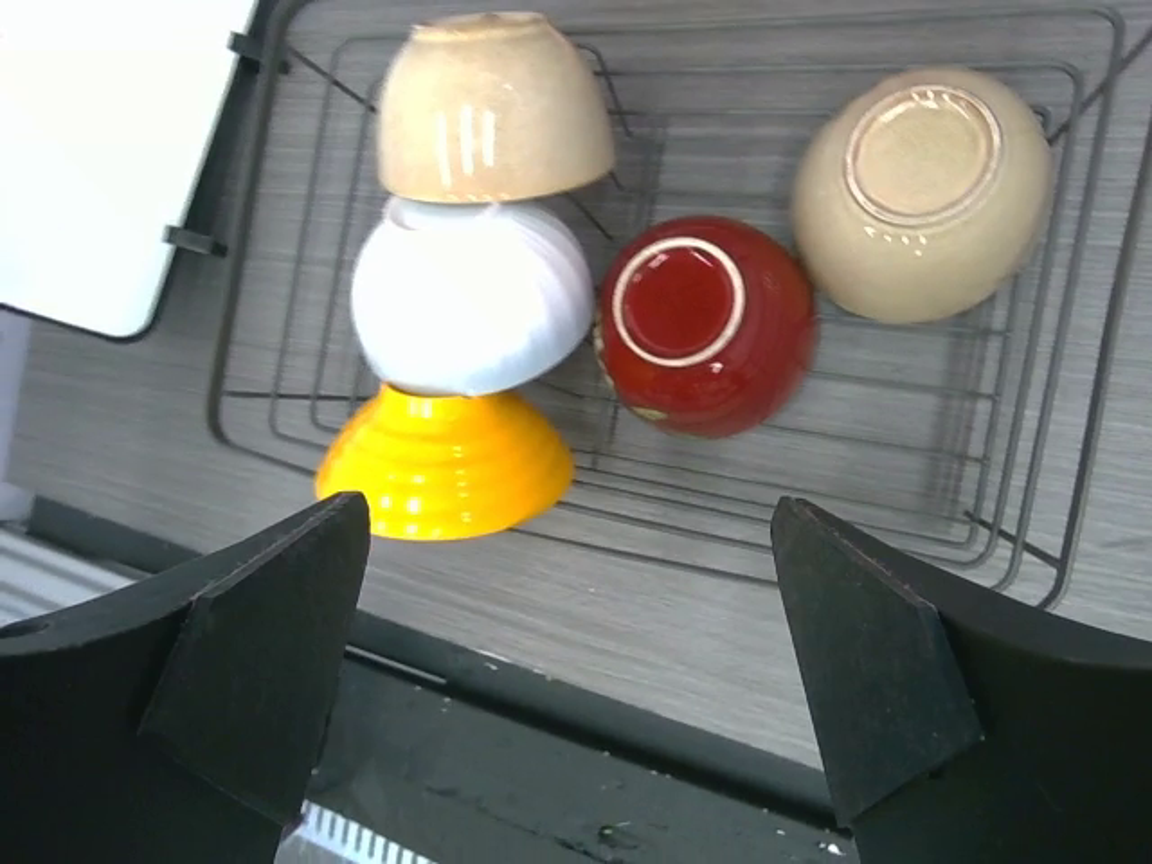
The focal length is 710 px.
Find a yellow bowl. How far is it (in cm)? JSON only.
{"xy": [445, 467], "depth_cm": 30.1}
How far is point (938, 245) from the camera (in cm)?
28.6
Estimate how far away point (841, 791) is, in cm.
11.0
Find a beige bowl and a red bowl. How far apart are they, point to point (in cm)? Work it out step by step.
Beige bowl: at (922, 193), depth ≈ 28.3 cm
Red bowl: at (706, 323), depth ≈ 30.8 cm
Difference in the image plane ≈ 9.7 cm
Depth difference = 30.8 - 28.3 = 2.5 cm
Distance = sqrt(difference in the image plane^2 + depth difference^2) = sqrt(9.7^2 + 2.5^2) = 10.0 cm
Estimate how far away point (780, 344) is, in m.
0.32
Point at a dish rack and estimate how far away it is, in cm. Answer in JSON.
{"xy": [913, 431], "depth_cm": 35.5}
